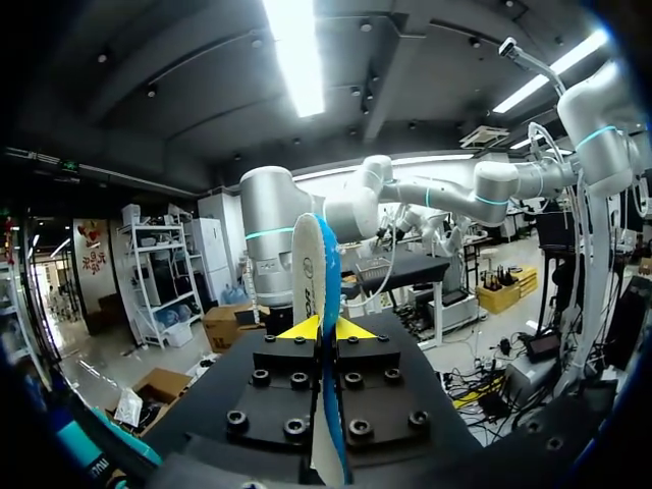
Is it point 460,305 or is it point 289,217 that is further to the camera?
point 460,305

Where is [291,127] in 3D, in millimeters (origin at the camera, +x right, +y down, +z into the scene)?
(-728, -2235, 3882)

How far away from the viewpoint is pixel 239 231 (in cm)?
515.4

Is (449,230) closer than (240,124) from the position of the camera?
Yes

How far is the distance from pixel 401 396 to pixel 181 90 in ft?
11.353

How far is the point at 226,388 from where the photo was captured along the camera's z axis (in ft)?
1.497

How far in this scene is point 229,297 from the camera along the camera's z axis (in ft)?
12.094

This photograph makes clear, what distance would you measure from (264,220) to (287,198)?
5.4 centimetres

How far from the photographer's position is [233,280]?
452.3cm

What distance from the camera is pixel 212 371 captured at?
1.803 feet

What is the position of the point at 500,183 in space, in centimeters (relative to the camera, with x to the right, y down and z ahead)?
(47.1, -15.1, 43.4)

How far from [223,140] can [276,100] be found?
5.102 feet

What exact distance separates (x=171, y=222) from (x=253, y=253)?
375.9cm

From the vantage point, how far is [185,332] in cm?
242.3

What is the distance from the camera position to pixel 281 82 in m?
2.437

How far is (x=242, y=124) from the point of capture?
132.60 inches

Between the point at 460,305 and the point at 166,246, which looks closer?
the point at 460,305

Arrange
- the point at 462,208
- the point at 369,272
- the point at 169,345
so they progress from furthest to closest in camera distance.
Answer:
the point at 169,345 → the point at 369,272 → the point at 462,208

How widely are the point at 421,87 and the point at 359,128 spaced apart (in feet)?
5.770

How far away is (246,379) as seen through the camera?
1.674 ft

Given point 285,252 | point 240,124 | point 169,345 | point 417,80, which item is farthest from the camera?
point 240,124

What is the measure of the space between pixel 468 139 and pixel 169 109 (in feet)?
19.390

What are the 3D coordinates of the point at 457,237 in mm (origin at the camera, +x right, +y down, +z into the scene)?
(1206, -10, 1745)
